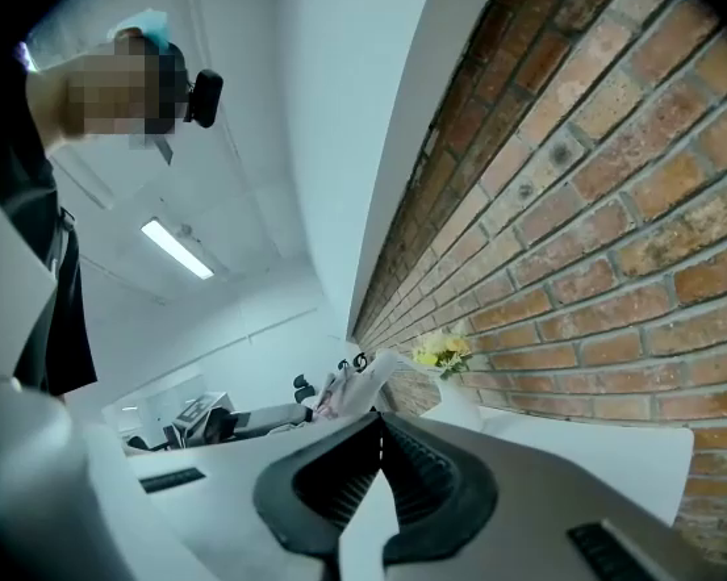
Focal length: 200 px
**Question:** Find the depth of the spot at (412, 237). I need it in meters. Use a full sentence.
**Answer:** The z-distance from the camera to the spot at (412, 237) is 0.633 m.

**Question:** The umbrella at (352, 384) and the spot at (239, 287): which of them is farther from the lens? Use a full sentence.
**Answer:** Between the umbrella at (352, 384) and the spot at (239, 287), the greater distance from the camera belongs to the spot at (239, 287).

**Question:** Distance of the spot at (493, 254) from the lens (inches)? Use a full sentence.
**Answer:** The spot at (493, 254) is at a depth of 14.1 in.

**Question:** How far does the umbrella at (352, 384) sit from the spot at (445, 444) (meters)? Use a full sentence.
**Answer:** The distance of the spot at (445, 444) from the umbrella at (352, 384) is about 0.165 m.

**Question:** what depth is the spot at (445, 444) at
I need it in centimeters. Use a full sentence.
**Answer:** The z-distance from the camera to the spot at (445, 444) is 6.2 cm.

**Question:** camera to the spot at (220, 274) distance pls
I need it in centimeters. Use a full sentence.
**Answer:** The camera sees the spot at (220, 274) at a depth of 292.3 cm.

